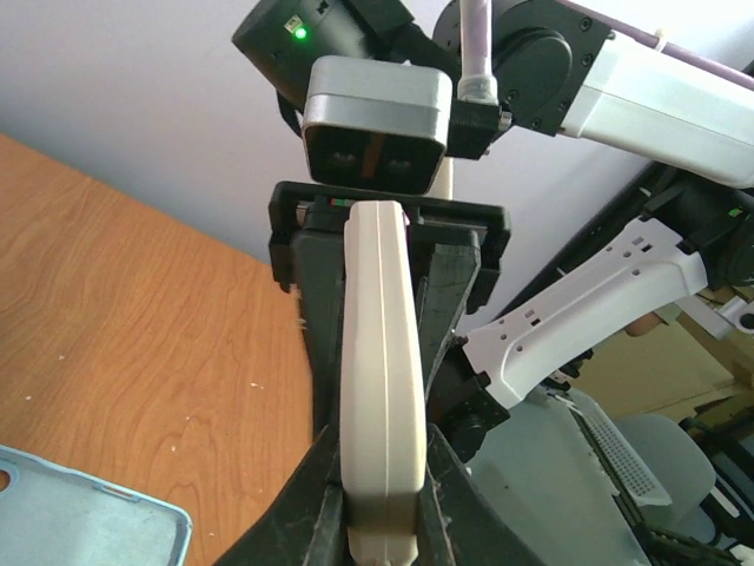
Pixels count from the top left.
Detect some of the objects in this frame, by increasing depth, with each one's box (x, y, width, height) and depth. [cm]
- light blue phone case: [0, 446, 192, 120], 27.0 cm
- gray chair: [615, 414, 100, 115], 123.7 cm

